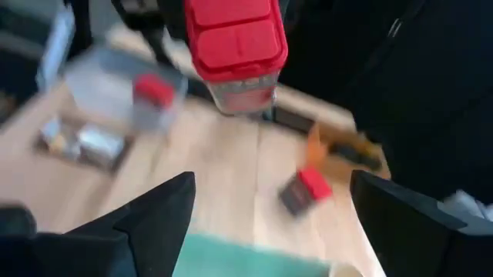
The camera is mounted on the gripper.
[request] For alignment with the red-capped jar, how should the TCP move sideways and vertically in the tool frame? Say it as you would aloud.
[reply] Fifteen millimetres to the left, then fifty-six millimetres up
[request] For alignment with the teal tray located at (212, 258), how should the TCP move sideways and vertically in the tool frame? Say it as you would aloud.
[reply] Sixty millimetres to the left, then two hundred nineteen millimetres down
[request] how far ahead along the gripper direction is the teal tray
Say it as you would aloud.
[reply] One hundred sixty-nine millimetres
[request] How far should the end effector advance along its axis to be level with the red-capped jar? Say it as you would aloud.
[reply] Twenty-eight millimetres
